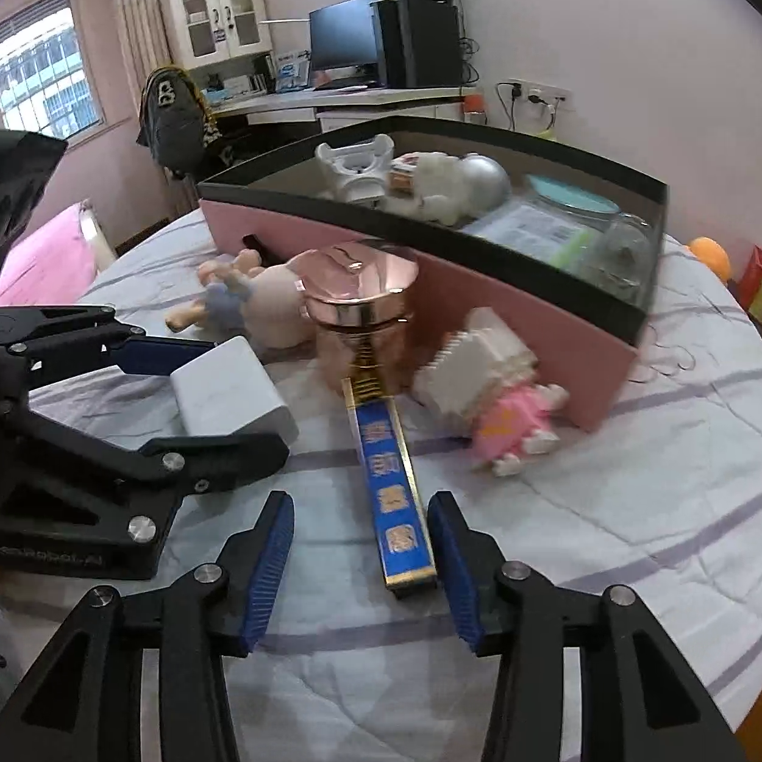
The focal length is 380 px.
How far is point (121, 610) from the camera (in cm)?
6.3
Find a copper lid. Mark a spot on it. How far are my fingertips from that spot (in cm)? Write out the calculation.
Where the fingertips would meet: at (361, 511), depth ≈ 12.9 cm
Copper lid: at (353, 283), depth ≈ 12.5 cm
Forward = object depth - fingertip depth = 12.5 - 12.9 = -0.4 cm
Right of the fingertips ≈ -0.3 cm
Down from the fingertips ≈ -8.0 cm
Distance = √(forward² + right² + down²) = √((-0.4)² + (-0.3)² + (-8.0)²) = 8.0 cm
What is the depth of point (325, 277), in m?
0.13
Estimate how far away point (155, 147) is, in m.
1.23
